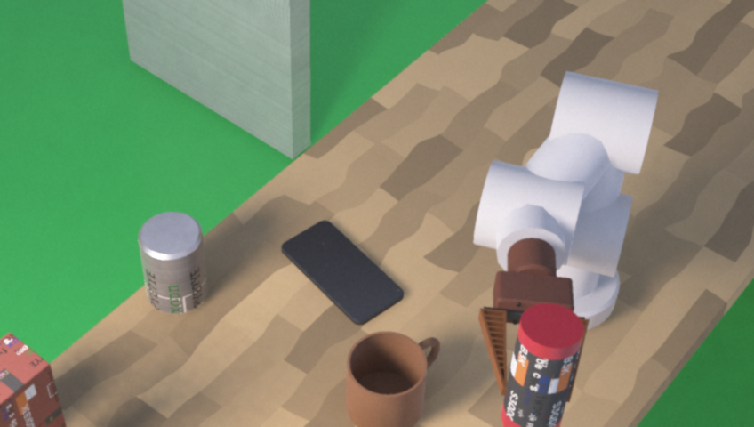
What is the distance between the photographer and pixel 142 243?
1.500 metres

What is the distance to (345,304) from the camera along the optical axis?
5.178ft

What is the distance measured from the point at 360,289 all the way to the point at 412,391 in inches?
8.41

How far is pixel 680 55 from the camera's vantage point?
75.63 inches

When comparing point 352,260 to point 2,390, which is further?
point 352,260

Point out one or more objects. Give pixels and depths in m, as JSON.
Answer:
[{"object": "can", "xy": [173, 262], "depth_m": 1.495}, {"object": "phone", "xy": [342, 272], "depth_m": 1.612}]

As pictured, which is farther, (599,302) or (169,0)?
(169,0)

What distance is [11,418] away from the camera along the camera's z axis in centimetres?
123.9

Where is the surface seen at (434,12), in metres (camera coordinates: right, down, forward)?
(0.136, -0.477, 3.086)

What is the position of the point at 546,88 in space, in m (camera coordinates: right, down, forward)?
(0.242, -0.179, 1.863)

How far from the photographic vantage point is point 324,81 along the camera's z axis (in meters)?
2.910

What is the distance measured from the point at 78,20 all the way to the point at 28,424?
190.7 cm

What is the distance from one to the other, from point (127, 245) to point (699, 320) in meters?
1.321

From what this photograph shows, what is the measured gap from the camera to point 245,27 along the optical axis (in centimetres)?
256.7

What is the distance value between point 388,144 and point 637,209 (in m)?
0.345

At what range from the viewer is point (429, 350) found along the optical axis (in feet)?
5.073

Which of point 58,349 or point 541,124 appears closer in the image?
point 541,124

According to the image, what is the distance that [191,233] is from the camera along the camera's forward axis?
1.512 meters
